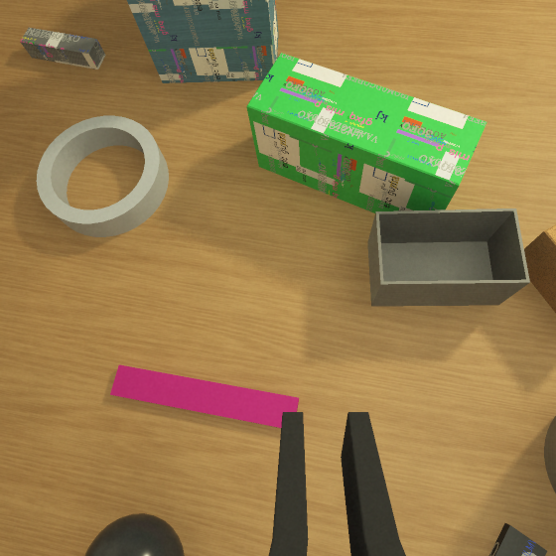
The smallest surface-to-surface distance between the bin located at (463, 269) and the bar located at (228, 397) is 8.3 centimeters.
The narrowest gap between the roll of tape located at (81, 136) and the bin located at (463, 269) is 16.8 centimeters.
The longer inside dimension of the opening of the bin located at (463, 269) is 8.5 centimeters.
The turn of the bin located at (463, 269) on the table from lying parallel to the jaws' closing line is 1 degree.
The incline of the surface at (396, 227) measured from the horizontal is 90 degrees.
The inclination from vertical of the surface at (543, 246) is 0 degrees.
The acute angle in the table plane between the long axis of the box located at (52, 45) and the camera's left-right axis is 16 degrees.
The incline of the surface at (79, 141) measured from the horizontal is 89 degrees.
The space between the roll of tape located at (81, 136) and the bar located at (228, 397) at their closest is 10.6 centimeters.
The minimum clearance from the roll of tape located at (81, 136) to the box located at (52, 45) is 7.7 centimeters.
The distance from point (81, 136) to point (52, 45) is 11.2 centimeters.
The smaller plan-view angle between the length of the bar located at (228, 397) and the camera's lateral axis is 10 degrees.
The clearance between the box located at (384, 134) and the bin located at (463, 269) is 0.4 centimeters.
